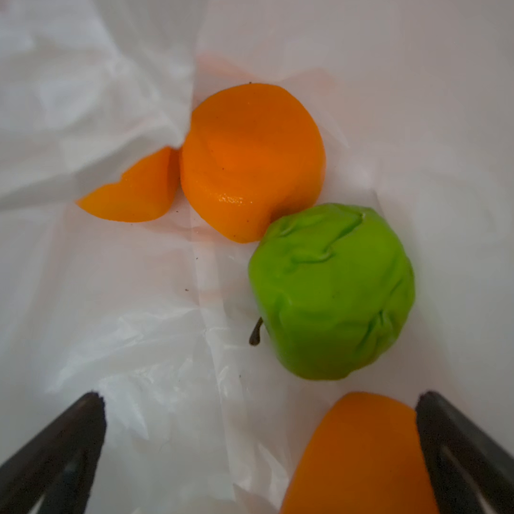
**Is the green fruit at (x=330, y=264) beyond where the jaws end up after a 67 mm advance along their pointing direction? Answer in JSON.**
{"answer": false}

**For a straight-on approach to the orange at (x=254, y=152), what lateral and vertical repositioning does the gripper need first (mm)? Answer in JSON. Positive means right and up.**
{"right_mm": 1, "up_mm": 50}

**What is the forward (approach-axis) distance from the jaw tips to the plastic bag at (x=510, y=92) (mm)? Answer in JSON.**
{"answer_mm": 141}

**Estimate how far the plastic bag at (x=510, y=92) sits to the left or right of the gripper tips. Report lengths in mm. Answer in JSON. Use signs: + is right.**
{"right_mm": 155}

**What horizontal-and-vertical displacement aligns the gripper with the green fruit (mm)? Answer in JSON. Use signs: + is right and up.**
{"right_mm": 28, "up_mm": 25}

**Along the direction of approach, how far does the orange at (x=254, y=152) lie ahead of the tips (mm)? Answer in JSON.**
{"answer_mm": 87}

